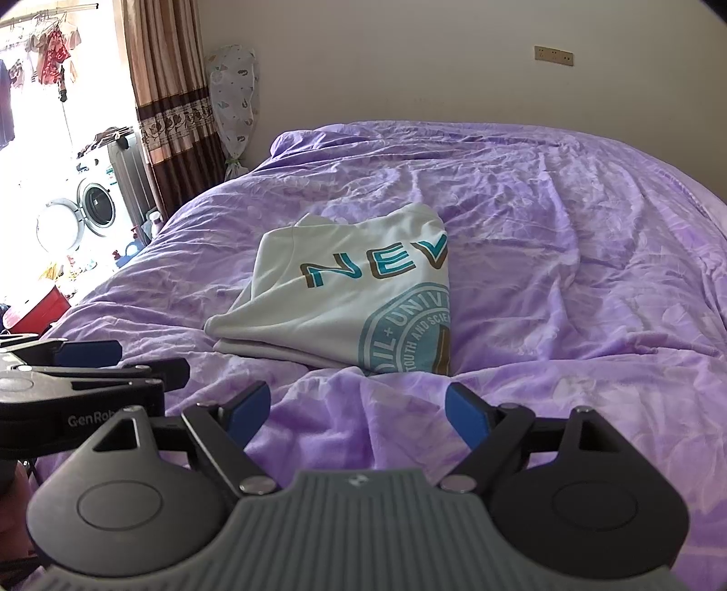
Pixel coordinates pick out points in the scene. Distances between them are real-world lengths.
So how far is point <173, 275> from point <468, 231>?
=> My estimate is 45.7 cm.
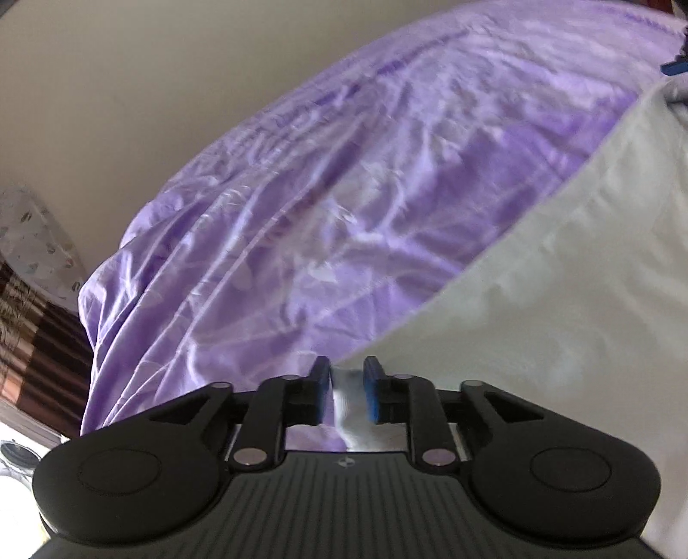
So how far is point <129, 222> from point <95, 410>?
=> My estimate is 130.7 cm.
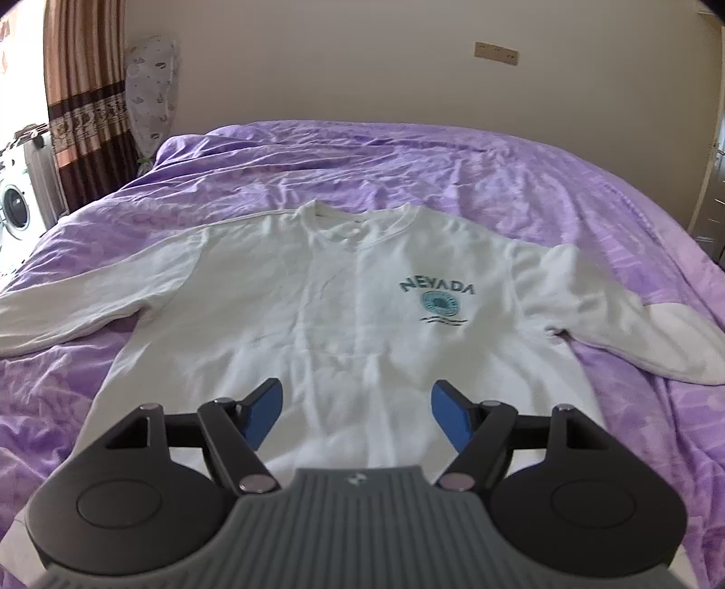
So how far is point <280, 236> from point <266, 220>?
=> My estimate is 5.3 cm.
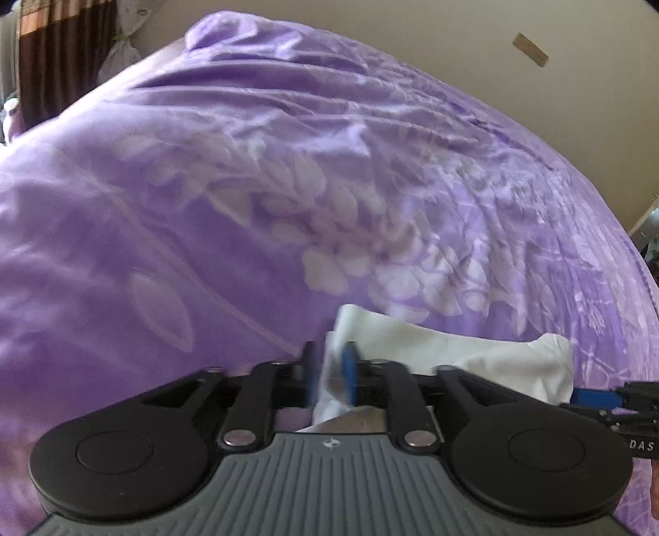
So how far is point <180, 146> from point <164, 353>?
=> My estimate is 13.3 cm.
